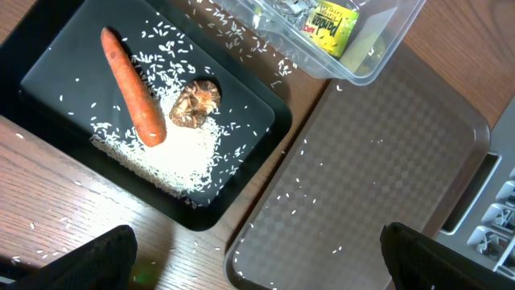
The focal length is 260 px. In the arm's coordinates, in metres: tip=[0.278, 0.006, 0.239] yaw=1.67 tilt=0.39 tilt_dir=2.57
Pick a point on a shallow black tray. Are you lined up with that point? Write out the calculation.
Shallow black tray: at (51, 51)
Where the gripper would land: (210, 142)
Gap right in the image: about -0.169 m
Gap up in the image: about 0.103 m
Image right, in the arm's axes = (cos(yaw), sin(yaw)) = (cos(1.67), sin(1.67)) = (-0.099, 0.995)
Image up, in the arm's axes = (-sin(yaw), cos(yaw)) = (-0.995, -0.099)
Move = gap right * image right + gap up * image up = -0.169 * (-0.099, 0.995) + 0.103 * (-0.995, -0.099) = (-0.086, -0.178) m
New position = tip + move = (0.278, 0.006) + (-0.086, -0.178) = (0.192, -0.172) m
Distance to move = sqrt((-0.086)^2 + (-0.178)^2) = 0.198 m
Lined up (within 0.02 m)? 0.198 >= 0.02, so no
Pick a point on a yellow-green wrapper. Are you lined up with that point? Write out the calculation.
Yellow-green wrapper: at (331, 20)
Where the gripper would land: (210, 142)
Gap right in the image: about 0.149 m
Gap up in the image: about 0.153 m
Image right, in the arm's axes = (cos(yaw), sin(yaw)) = (cos(1.67), sin(1.67)) = (-0.099, 0.995)
Image up, in the arm's axes = (-sin(yaw), cos(yaw)) = (-0.995, -0.099)
Move = gap right * image right + gap up * image up = 0.149 * (-0.099, 0.995) + 0.153 * (-0.995, -0.099) = (-0.167, 0.133) m
New position = tip + move = (0.278, 0.006) + (-0.167, 0.133) = (0.111, 0.139) m
Distance to move = sqrt((-0.167)^2 + 0.133^2) = 0.213 m
Lined up (within 0.02 m)? 0.213 >= 0.02, so no
